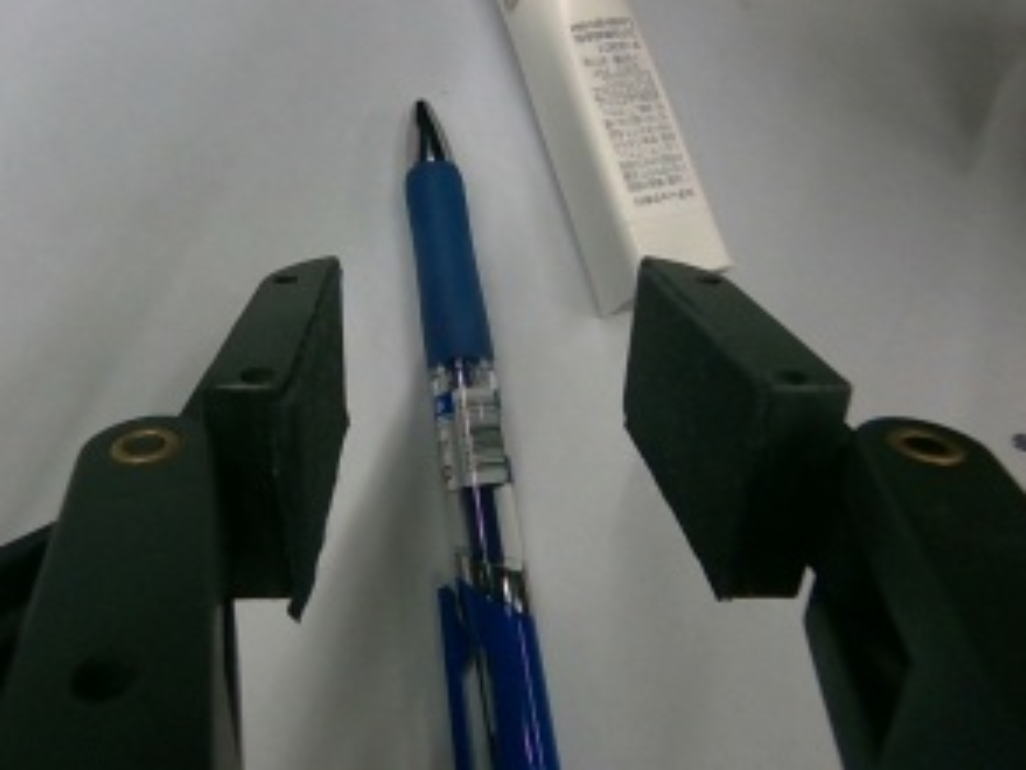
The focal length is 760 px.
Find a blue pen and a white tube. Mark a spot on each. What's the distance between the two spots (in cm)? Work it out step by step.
Blue pen: pixel (491, 659), depth ≈ 11.6 cm
White tube: pixel (611, 134), depth ≈ 13.5 cm
Difference in the image plane ≈ 8.9 cm
Depth difference = 13.5 - 11.6 = 1.9 cm
Total distance = √(difference in the image plane² + depth difference²) = √(8.9² + 1.9²) = 9.1 cm
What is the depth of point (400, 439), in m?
0.132
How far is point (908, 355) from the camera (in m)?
0.156
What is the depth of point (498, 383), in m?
0.139
